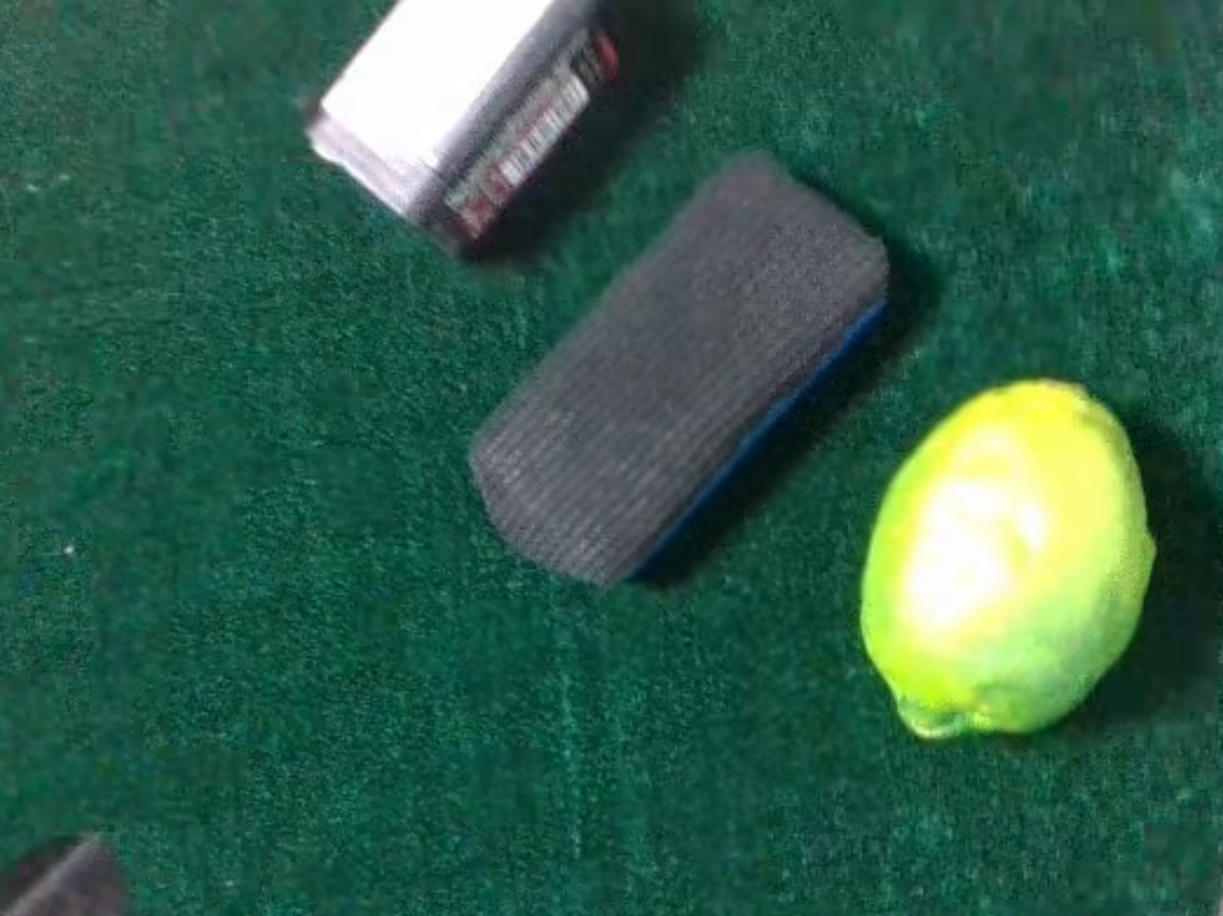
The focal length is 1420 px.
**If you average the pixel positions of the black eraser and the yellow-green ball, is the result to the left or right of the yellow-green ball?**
Left

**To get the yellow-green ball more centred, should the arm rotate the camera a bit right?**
Yes

